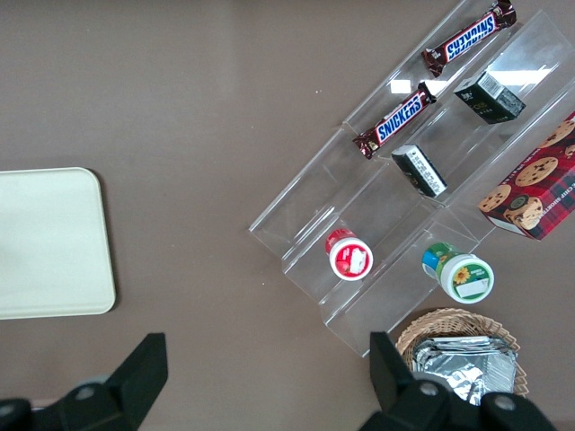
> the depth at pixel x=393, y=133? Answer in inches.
roughly 19 inches
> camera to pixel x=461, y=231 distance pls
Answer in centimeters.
roughly 55 centimeters
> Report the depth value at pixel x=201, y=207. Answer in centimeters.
roughly 60 centimeters
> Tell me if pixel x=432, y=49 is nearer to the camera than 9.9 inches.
no
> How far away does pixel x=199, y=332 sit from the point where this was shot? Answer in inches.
roughly 25 inches
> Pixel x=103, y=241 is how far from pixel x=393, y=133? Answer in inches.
roughly 20 inches
